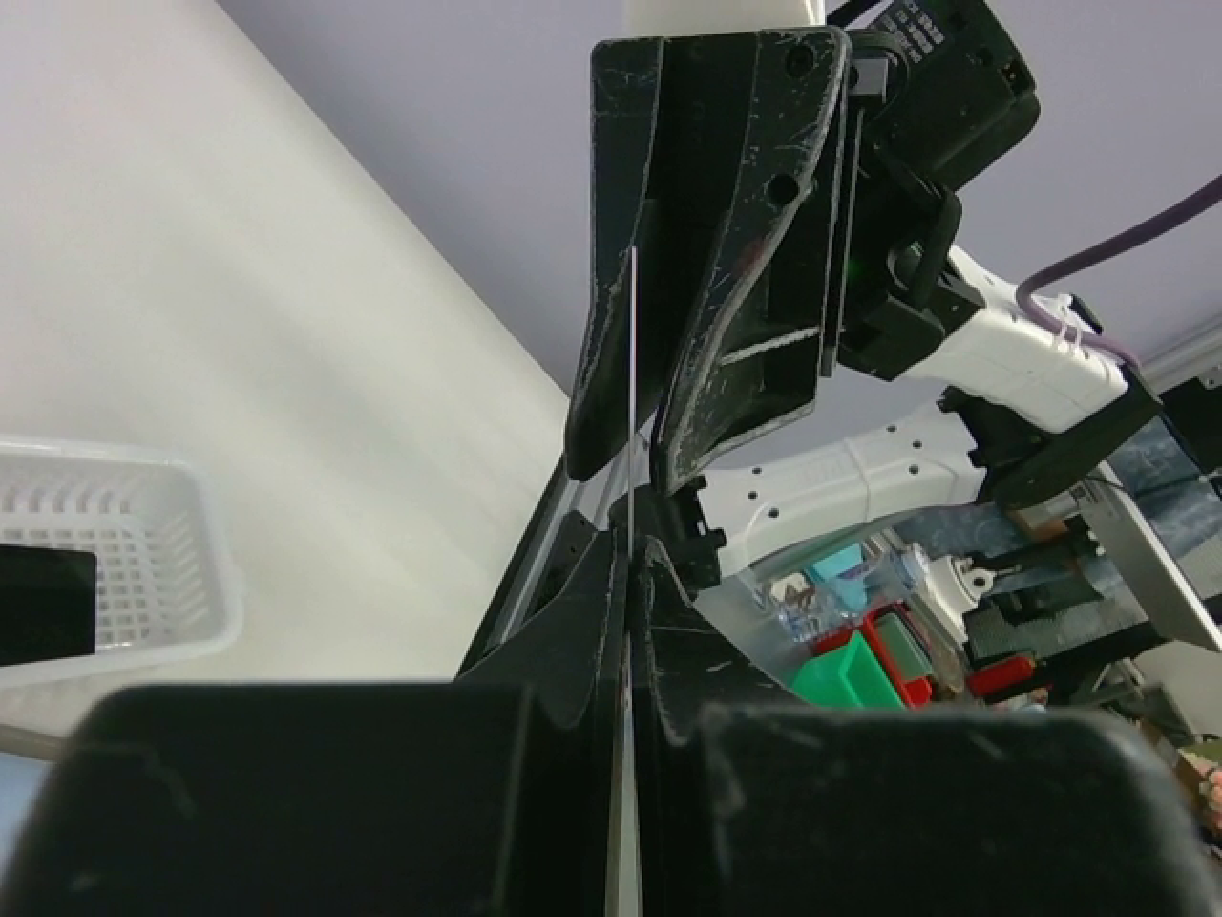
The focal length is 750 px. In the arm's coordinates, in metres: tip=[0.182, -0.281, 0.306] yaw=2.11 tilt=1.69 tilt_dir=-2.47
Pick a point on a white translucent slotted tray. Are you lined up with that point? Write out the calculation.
White translucent slotted tray: at (125, 505)
Spot straight below the gripper: (66, 916)
Error right in the image ≈ -0.070 m, after correcting for the viewing angle (in raw pixels, the point is right of the landing spot)
Error up in the image ≈ 0.163 m
Image right, in the arm's axes = (cos(yaw), sin(yaw)) = (cos(2.11), sin(2.11)) = (-0.513, 0.858)
Image up, in the arm's axes = (-sin(yaw), cos(yaw)) = (-0.858, -0.513)
Move = error right × image right + error up × image up = -0.070 × (-0.513, 0.858) + 0.163 × (-0.858, -0.513) = (-0.104, -0.144) m
Goal = tip + move = (0.182, -0.281) + (-0.104, -0.144) = (0.078, -0.425) m
Length of the move = √((-0.104)² + (-0.144)²) = 0.178 m
Lined up (within 0.02 m)? 0.178 ≥ 0.02, so no
